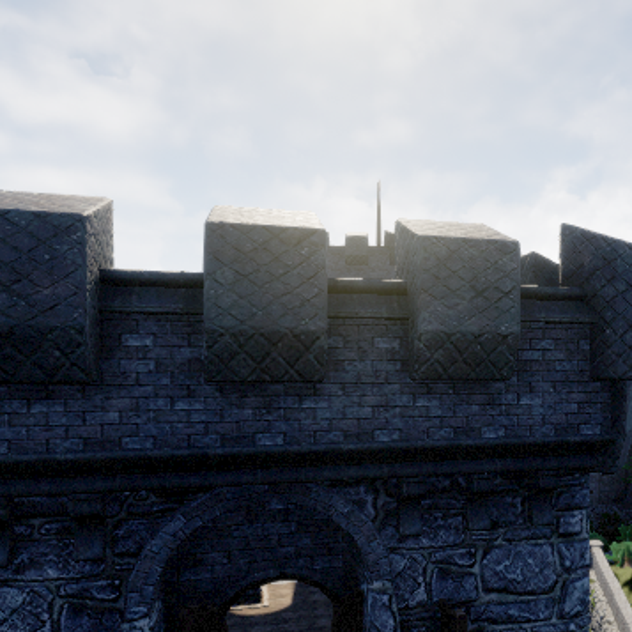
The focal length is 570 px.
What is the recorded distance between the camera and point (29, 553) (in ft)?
23.4

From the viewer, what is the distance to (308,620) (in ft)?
41.8

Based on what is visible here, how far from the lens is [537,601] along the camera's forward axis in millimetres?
7649

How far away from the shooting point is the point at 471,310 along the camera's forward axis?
694 centimetres

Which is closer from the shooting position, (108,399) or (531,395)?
(108,399)

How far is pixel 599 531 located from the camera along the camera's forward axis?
119 feet

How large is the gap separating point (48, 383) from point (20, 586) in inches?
102

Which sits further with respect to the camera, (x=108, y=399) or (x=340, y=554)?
(x=340, y=554)

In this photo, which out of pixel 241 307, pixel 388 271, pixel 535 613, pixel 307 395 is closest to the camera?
pixel 241 307

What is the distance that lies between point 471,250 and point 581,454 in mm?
3412

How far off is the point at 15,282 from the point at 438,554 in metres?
6.13

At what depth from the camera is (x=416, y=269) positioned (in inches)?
276

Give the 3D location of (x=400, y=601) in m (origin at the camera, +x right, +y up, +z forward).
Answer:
(1.19, -3.98, 7.47)

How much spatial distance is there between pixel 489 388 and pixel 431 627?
3.49m

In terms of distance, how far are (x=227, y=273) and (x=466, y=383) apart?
335 centimetres

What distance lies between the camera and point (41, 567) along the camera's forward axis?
23.4ft

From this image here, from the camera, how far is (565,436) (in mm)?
7380

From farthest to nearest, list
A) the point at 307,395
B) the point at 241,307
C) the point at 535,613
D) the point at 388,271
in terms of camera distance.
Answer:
the point at 388,271 > the point at 535,613 > the point at 307,395 > the point at 241,307

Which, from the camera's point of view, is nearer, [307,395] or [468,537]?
[307,395]

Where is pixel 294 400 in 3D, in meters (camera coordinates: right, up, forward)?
(-0.22, -1.08, 7.12)

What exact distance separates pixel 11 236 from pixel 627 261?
7.43 metres

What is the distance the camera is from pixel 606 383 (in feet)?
24.8

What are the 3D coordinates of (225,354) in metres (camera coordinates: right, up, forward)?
(-0.98, -0.48, 6.70)
